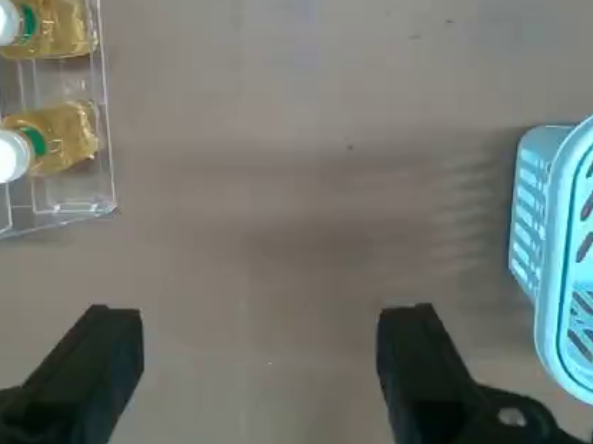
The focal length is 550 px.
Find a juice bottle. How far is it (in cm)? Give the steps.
Position in the image: (35, 143)
Endpoints: (26, 111), (41, 175)
Size in the image = sqrt((41 - 26)^2 + (175 - 111)^2) = 66 px
Physical size ≈ 5.8 cm
Distance = focal length * physical size / size in the image = 550 * 5.8 / 66 = 48.3 cm
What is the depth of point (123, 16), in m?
0.562
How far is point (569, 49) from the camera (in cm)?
56.0
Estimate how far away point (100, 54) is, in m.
0.568
